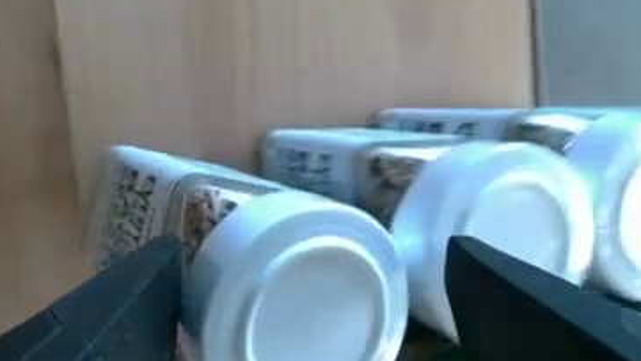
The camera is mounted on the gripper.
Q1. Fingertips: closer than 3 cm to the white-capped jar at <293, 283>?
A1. Yes.

